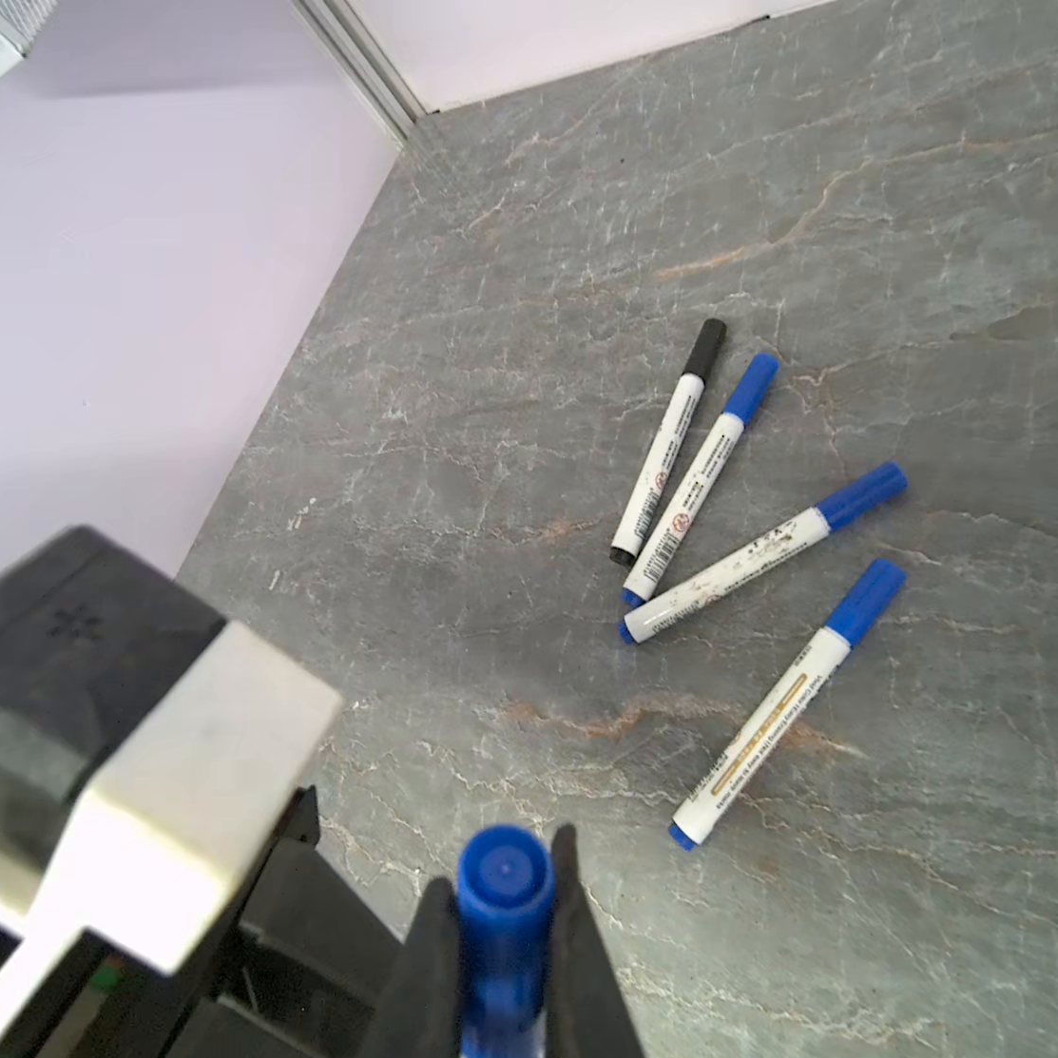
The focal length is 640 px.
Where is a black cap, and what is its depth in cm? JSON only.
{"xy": [710, 335], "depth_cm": 35.0}
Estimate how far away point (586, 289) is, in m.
0.438
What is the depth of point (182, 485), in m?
0.652
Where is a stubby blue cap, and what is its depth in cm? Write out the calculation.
Pixel: (761, 370)
Edges: (736, 416), (770, 355)
Size in pixels = √((770 - 736)² + (416 - 355)²) = 70 px
Actual size ≈ 3.4 cm
Depth = focal length · actual size / size in pixels = 640 · 3.4 / 70 = 31.1 cm
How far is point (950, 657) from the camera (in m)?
0.244
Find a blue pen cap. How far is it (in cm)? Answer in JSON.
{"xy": [508, 876], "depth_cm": 8.3}
